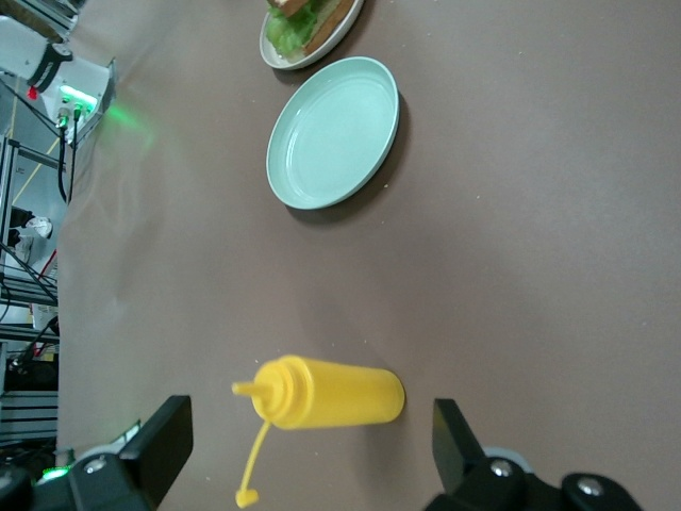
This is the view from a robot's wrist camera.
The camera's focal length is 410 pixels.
Comparing the spot at (514, 47) with the mint-green plate at pixel (332, 132), the object at greater depth is the mint-green plate at pixel (332, 132).
The mint-green plate at pixel (332, 132) and the yellow squeeze bottle at pixel (331, 393) are 14 inches apart.
Comparing how far the yellow squeeze bottle at pixel (331, 393) and the spot at (560, 36) are from the camera, the nearer is the yellow squeeze bottle at pixel (331, 393).
The camera sees the spot at (534, 263) at a depth of 13 inches.
The range offset of the spot at (457, 122) beyond the spot at (448, 487) is 12 inches.
The spot at (431, 269) appears at a camera distance of 15 inches.
